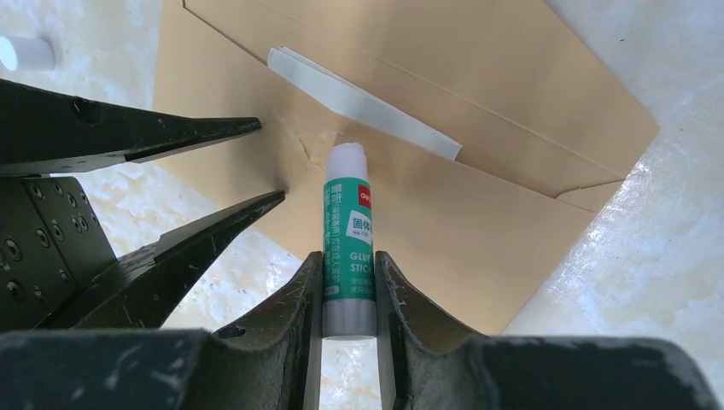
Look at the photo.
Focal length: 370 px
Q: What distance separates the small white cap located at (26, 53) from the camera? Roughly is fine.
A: 22 centimetres
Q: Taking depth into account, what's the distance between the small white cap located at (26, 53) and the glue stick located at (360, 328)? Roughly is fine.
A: 28 centimetres
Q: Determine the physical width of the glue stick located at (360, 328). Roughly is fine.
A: 2 centimetres
